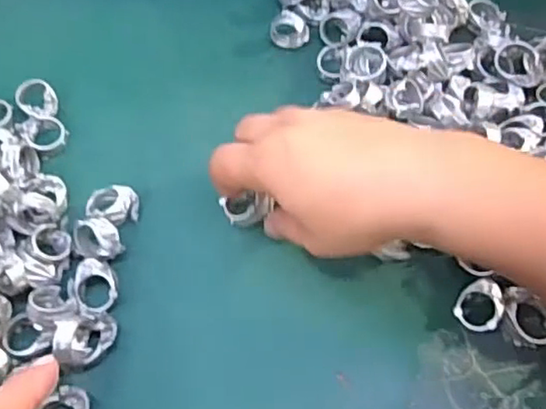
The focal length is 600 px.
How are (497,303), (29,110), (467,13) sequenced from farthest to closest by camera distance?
(467,13) > (29,110) > (497,303)

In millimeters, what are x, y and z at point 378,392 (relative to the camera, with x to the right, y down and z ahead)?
(55, 98, 322)

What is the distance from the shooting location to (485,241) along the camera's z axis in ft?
0.796

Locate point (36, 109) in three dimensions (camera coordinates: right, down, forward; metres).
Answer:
(-0.151, -0.061, 0.377)

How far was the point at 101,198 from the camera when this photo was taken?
1.161 feet

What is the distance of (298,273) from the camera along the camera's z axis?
0.347 m

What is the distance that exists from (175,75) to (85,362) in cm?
19.7

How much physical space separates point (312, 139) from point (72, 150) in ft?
0.587

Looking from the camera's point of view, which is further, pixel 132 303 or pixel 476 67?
pixel 476 67

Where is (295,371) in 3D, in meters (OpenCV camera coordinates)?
(0.012, 0.089, 0.328)

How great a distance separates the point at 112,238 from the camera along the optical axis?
1.087ft

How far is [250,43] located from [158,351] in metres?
0.217

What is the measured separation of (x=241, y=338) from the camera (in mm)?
335

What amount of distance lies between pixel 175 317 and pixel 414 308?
133 millimetres

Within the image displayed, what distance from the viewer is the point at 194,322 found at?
0.337m

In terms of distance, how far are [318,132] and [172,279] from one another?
0.427 feet

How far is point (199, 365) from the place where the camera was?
1.082 feet

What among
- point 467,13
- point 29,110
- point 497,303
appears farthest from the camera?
point 467,13

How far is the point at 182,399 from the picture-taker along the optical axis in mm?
323

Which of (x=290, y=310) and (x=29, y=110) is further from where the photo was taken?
(x=29, y=110)

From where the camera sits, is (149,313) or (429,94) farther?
(429,94)

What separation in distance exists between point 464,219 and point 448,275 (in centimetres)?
11.6

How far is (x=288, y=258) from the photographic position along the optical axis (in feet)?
1.148
